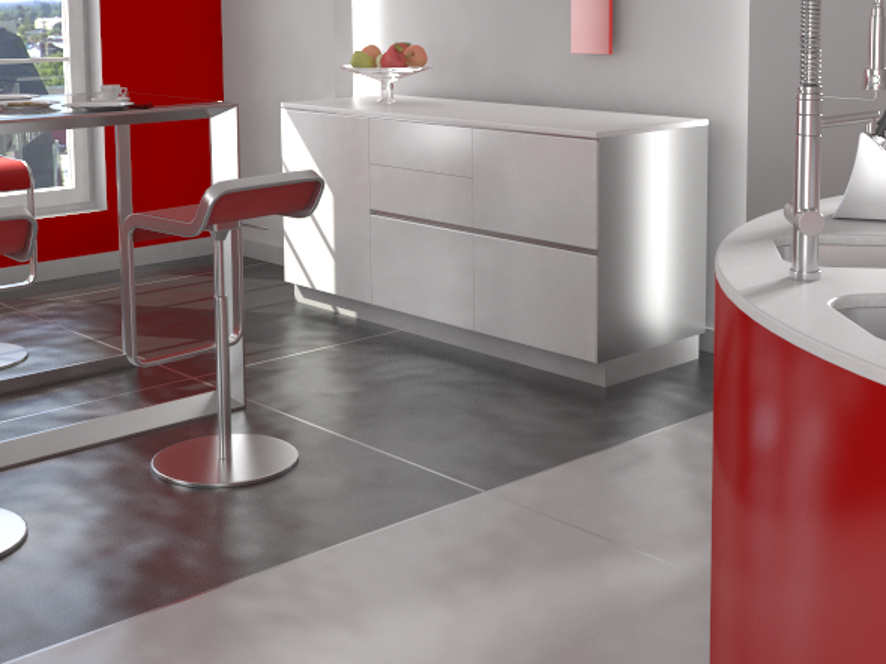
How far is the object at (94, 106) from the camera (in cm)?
406.9
